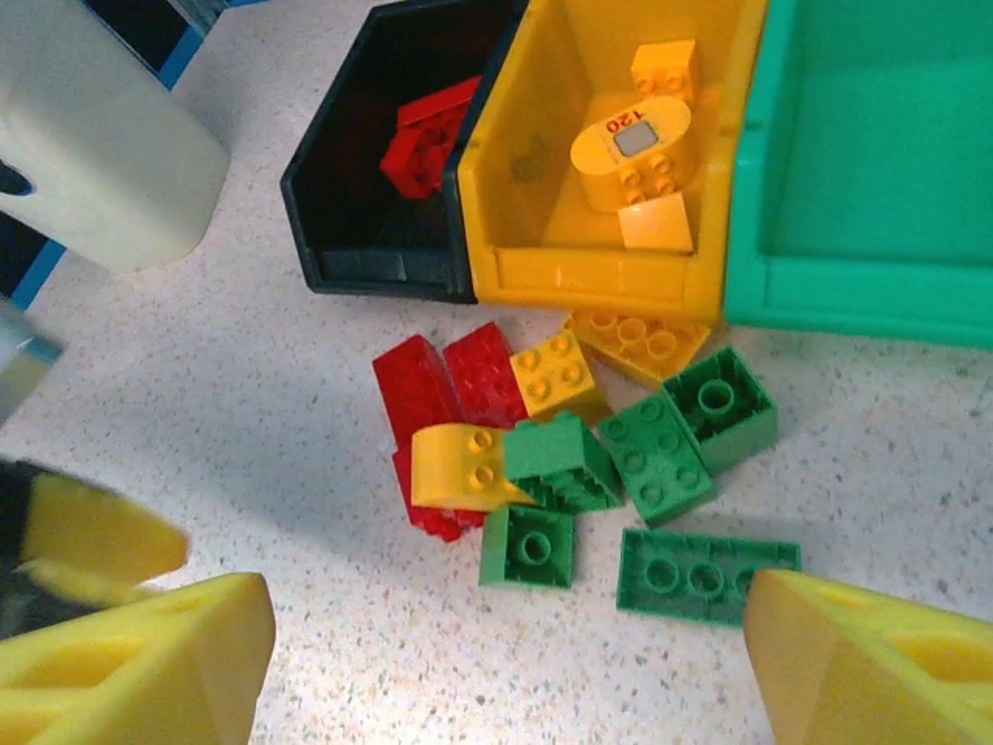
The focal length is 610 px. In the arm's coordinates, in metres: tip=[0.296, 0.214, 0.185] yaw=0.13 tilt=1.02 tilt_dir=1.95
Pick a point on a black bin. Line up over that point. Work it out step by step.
Black bin: at (334, 218)
Spot straight below the gripper: (680, 670)
Offset right in the image ≈ -0.161 m
Offset up in the image ≈ 0.251 m
Image right, in the arm's axes = (cos(yaw), sin(yaw)) = (cos(0.13), sin(0.13)) = (0.992, 0.130)
Image up, in the arm's axes = (-sin(yaw), cos(yaw)) = (-0.130, 0.992)
Move = offset right · image right + offset up · image up = -0.161 · (0.992, 0.130) + 0.251 · (-0.130, 0.992) = (-0.192, 0.228) m
Goal = tip + move = (0.296, 0.214) + (-0.192, 0.228) = (0.104, 0.442) m
Length of the move = √((-0.192)² + 0.228²) = 0.298 m
Already lined up (within 0.02 m)? 0.298 ≥ 0.02, so no
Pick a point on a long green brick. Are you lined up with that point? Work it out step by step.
Long green brick: at (706, 576)
Spot straight below the gripper: (680, 670)
Offset right in the image ≈ 0.017 m
Offset up in the image ≈ 0.030 m
Image right, in the arm's axes = (cos(yaw), sin(yaw)) = (cos(0.13), sin(0.13)) = (0.992, 0.130)
Image up, in the arm's axes = (-sin(yaw), cos(yaw)) = (-0.130, 0.992)
Move = offset right · image right + offset up · image up = 0.017 · (0.992, 0.130) + 0.030 · (-0.130, 0.992) = (0.013, 0.032) m
Goal = tip + move = (0.296, 0.214) + (0.013, 0.032) = (0.309, 0.246) m
Length of the move = √(0.013² + 0.032²) = 0.035 m
Lined up (within 0.02 m)? 0.035 ≥ 0.02, so no
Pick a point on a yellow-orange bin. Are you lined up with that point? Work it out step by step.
Yellow-orange bin: at (528, 171)
Spot straight below the gripper: (680, 670)
Offset right in the image ≈ -0.036 m
Offset up in the image ≈ 0.237 m
Image right, in the arm's axes = (cos(yaw), sin(yaw)) = (cos(0.13), sin(0.13)) = (0.992, 0.130)
Image up, in the arm's axes = (-sin(yaw), cos(yaw)) = (-0.130, 0.992)
Move = offset right · image right + offset up · image up = -0.036 · (0.992, 0.130) + 0.237 · (-0.130, 0.992) = (-0.067, 0.230) m
Goal = tip + move = (0.296, 0.214) + (-0.067, 0.230) = (0.229, 0.444) m
Length of the move = √((-0.067)² + 0.230²) = 0.240 m
Lined up (within 0.02 m)? 0.240 ≥ 0.02, so no
